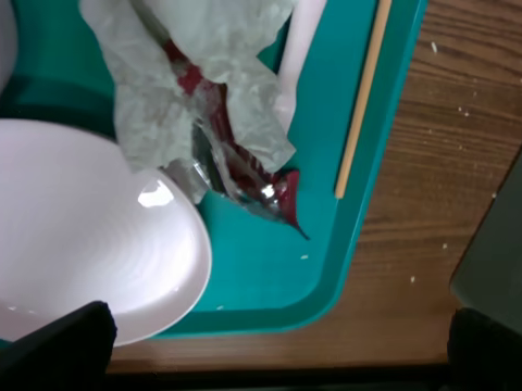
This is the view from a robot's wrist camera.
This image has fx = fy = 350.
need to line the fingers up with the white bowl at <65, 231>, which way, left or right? left
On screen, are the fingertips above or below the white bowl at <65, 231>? below
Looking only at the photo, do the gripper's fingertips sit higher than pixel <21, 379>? yes
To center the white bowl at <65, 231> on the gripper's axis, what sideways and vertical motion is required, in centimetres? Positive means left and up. [14.3, -5.1]
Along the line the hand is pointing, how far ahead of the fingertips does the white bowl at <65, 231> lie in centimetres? 12.7
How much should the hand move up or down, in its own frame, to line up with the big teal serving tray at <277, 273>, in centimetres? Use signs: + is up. -10.9
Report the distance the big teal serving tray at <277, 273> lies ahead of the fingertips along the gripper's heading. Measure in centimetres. 15.8
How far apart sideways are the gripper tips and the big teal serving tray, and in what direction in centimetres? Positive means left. 0.4
